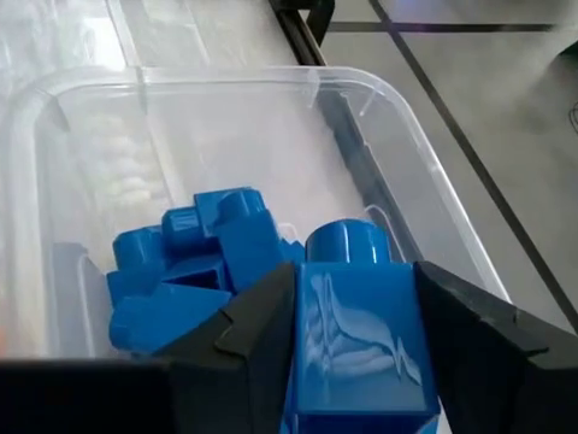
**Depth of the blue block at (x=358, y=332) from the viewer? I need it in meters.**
0.089

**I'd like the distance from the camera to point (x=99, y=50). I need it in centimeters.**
37.1

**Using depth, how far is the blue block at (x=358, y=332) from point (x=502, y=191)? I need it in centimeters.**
186.3

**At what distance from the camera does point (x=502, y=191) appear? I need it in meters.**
1.688

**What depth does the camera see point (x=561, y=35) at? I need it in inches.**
101.1

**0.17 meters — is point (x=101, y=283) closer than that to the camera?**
nope

